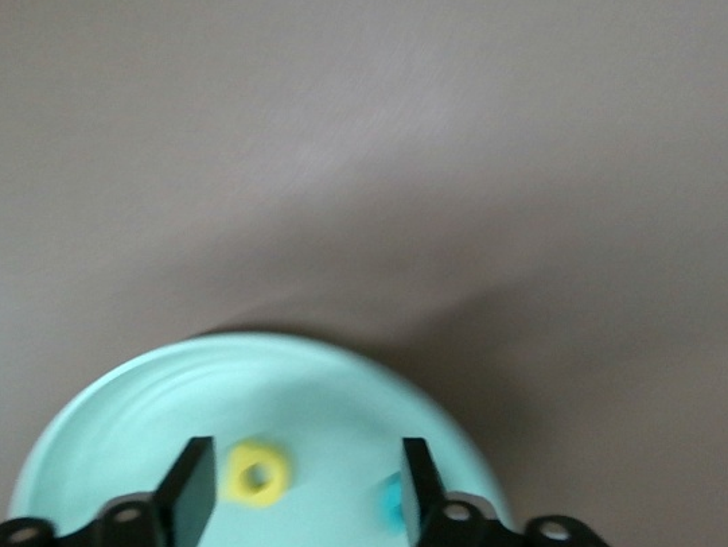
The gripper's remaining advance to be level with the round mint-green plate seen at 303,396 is 5cm.
